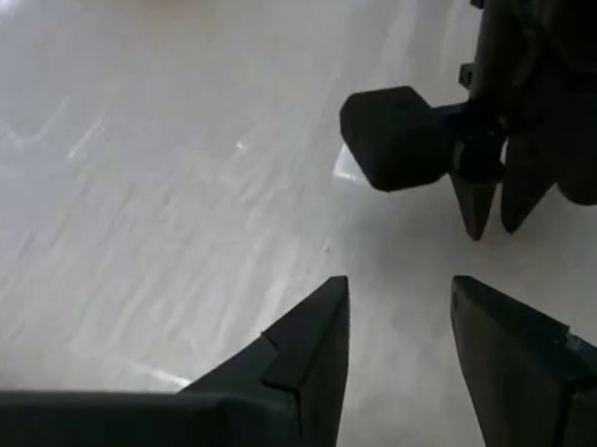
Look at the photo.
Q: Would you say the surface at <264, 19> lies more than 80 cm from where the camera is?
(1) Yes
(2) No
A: 2
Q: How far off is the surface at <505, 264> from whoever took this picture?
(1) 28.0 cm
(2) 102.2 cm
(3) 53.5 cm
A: 1
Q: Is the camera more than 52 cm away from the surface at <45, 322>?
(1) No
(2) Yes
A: 1
